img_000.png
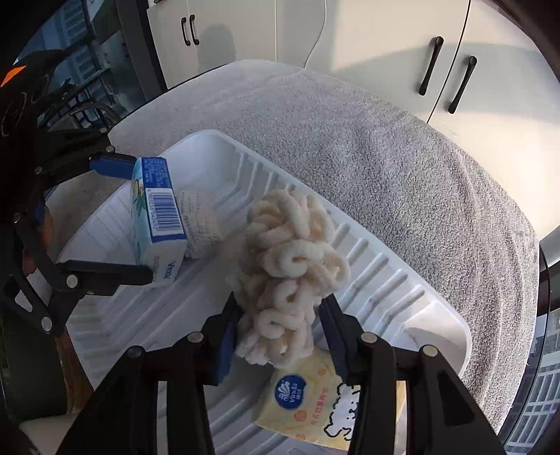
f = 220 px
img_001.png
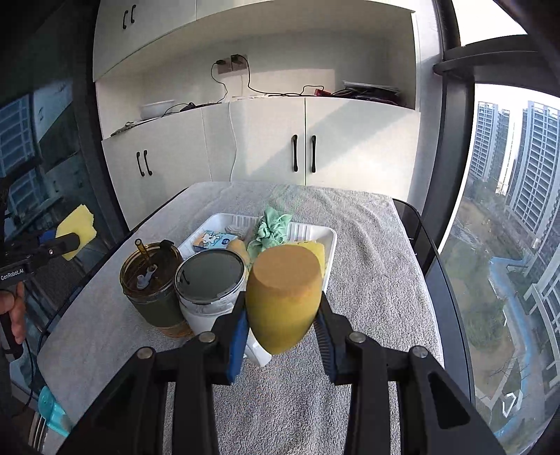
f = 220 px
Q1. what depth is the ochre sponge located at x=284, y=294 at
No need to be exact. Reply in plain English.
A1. Roughly 0.09m.

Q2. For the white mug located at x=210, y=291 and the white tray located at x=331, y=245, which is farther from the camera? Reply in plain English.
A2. The white tray, it's more distant.

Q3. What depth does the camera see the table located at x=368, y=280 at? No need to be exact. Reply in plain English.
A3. About 0.33m.

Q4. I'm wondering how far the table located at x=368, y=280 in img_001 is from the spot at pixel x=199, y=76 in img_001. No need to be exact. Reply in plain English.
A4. approx 1.29m

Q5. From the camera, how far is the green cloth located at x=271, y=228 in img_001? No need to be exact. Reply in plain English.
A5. Around 0.32m.

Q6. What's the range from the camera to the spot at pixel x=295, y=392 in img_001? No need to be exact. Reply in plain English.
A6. It's 0.20m away.

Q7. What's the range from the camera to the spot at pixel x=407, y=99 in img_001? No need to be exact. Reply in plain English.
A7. 0.52m from the camera.

